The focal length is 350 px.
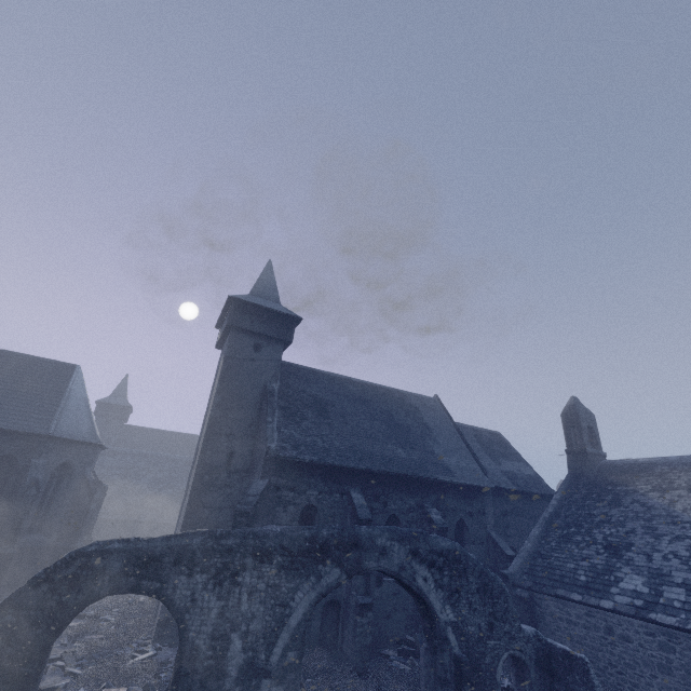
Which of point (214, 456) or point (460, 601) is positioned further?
point (214, 456)

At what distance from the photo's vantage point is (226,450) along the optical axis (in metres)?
16.6

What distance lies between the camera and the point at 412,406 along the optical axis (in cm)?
2362

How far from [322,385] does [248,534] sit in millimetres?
11312

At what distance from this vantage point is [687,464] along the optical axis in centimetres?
1661

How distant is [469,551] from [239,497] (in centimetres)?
1214

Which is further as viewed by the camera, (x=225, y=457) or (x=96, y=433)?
(x=96, y=433)

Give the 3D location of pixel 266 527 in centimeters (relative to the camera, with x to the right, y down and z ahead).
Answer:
(-251, 576, 1095)

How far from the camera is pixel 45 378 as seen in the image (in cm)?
2077

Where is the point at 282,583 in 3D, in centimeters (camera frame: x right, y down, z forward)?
(-184, 694, 1008)

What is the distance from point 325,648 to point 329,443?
7.85 m

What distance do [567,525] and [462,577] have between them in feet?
29.4

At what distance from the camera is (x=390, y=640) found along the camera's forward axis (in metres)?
14.6

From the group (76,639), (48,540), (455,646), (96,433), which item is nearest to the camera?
(455,646)

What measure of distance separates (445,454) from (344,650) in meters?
10.8

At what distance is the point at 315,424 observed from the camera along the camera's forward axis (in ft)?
58.2

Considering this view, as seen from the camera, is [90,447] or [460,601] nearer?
[460,601]

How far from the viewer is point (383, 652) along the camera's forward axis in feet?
46.8

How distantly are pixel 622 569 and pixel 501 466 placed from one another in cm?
890

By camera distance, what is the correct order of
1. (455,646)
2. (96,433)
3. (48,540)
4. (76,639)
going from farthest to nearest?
(96,433) → (48,540) → (76,639) → (455,646)

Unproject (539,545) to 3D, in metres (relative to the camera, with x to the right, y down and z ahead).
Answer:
(9.77, 10.10, 17.42)

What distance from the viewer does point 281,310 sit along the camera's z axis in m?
20.4

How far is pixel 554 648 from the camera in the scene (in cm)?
1213
